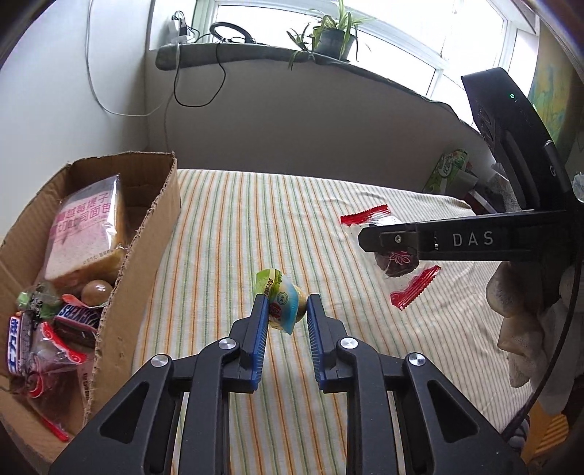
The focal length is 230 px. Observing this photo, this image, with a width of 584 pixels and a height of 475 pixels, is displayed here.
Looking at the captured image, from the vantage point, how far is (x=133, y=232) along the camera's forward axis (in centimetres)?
18.5

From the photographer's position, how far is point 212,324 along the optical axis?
15.1 centimetres

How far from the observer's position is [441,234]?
3.32 inches

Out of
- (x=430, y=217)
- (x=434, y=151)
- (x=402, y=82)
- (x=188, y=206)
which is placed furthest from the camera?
(x=402, y=82)

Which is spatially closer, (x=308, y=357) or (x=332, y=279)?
(x=308, y=357)

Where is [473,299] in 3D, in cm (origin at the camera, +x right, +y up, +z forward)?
(24.5, -7.5, 21.3)

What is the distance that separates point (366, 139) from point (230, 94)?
18.01 inches

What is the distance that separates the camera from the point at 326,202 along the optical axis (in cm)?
28.0

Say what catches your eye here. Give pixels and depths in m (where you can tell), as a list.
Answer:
- cardboard box (145,240): 0.127 m
- small wrapped sweet (283,305): 0.115 m
- striped cloth (233,234): 0.216 m
- potted plant (334,38)

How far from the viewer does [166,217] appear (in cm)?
17.2

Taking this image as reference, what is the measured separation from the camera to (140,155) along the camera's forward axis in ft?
0.58

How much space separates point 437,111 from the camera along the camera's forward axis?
1.923 ft

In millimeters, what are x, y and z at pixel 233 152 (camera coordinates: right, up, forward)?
(-165, 278, 638)

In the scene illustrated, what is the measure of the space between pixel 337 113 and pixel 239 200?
524 mm

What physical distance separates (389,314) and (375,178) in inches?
28.56

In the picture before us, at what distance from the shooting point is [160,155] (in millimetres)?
180

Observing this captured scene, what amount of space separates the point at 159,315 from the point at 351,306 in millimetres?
158

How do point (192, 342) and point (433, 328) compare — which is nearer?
point (192, 342)
